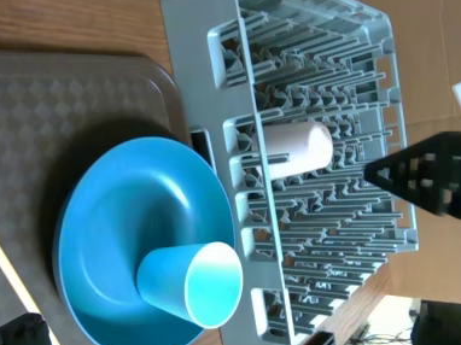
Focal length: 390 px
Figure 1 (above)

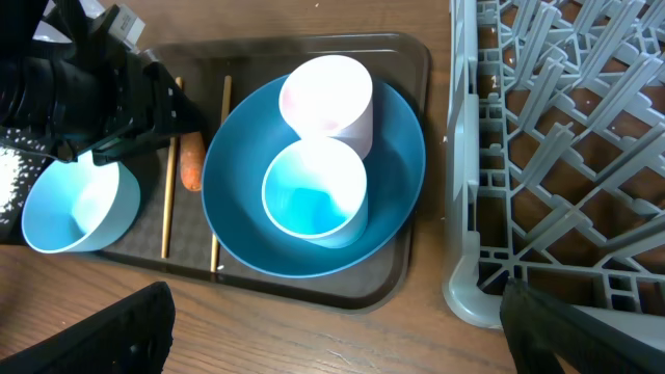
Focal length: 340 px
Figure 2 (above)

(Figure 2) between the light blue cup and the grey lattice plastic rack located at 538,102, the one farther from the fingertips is the light blue cup.
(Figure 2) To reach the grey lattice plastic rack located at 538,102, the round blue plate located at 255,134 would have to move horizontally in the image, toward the right.
